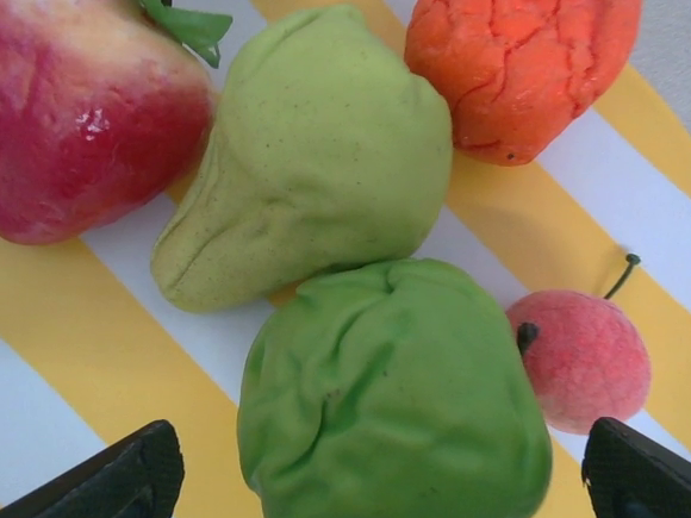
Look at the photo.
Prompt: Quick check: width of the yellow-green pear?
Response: 56 millimetres or so.

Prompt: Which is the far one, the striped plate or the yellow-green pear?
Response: Probably the striped plate.

